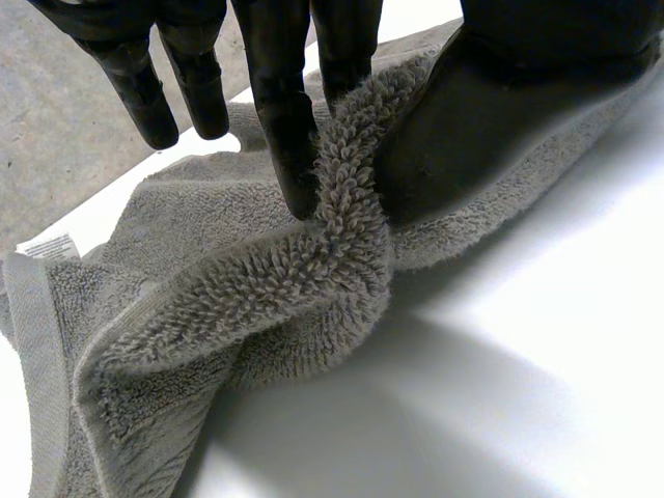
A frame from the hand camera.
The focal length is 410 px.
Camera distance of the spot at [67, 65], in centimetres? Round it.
60 cm
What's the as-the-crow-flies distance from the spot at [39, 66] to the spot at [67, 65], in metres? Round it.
0.04 m
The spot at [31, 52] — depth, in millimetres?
576 mm
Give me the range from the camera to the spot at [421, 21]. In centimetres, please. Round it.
66 cm
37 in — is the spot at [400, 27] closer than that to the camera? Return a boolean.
true
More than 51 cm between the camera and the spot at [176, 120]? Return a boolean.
true
